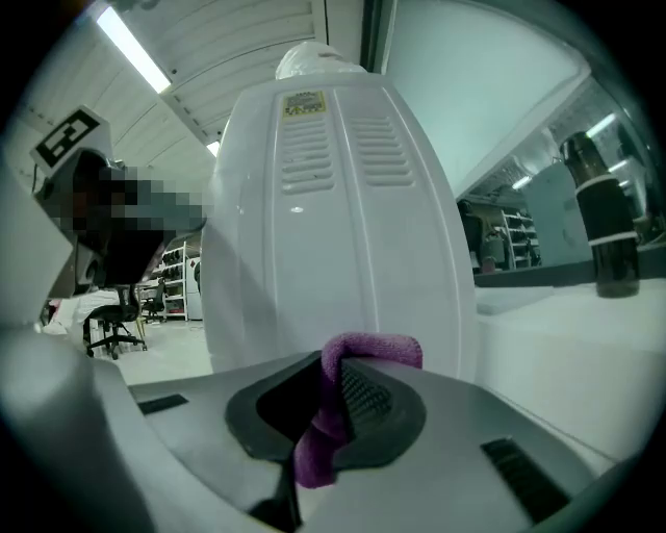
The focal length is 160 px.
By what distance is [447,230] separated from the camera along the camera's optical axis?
0.426ft

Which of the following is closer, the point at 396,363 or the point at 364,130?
the point at 396,363

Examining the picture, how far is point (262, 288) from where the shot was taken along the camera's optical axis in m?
0.127

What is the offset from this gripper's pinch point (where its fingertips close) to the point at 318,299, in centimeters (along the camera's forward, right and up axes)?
(2.0, -0.5, 3.1)

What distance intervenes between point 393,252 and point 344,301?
2.30 inches

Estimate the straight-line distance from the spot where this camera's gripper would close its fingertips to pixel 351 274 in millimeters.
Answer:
59

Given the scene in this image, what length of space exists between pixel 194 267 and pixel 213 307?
169.35 inches

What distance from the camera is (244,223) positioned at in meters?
0.134

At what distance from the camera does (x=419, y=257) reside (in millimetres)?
128

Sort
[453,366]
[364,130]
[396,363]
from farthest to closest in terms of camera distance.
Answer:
1. [364,130]
2. [453,366]
3. [396,363]

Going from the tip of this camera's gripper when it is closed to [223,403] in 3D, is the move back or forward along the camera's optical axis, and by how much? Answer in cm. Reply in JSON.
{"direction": "back", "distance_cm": 6.8}

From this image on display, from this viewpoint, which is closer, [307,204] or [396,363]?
[396,363]

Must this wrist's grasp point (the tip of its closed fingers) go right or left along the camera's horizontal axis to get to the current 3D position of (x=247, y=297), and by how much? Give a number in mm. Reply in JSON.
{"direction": "left", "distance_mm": 68}

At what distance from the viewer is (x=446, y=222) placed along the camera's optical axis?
0.131 meters

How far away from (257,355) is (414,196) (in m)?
0.206

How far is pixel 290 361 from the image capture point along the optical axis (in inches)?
3.63

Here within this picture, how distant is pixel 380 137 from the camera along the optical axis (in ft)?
0.467

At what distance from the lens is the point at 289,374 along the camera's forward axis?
0.244 feet

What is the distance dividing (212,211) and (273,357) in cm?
15.6

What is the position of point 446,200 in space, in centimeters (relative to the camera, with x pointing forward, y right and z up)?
(13.3, 11.6, 7.4)

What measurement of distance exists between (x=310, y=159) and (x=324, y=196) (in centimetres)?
4.8

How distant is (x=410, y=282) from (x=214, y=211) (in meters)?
0.202

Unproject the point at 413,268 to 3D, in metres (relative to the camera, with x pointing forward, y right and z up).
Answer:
(0.127, 0.069, 0.003)

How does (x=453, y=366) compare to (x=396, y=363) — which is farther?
(x=453, y=366)

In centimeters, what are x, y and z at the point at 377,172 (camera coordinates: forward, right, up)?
(13.7, 4.3, 9.8)

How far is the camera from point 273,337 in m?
0.123

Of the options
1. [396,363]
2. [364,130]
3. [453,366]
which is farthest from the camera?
[364,130]
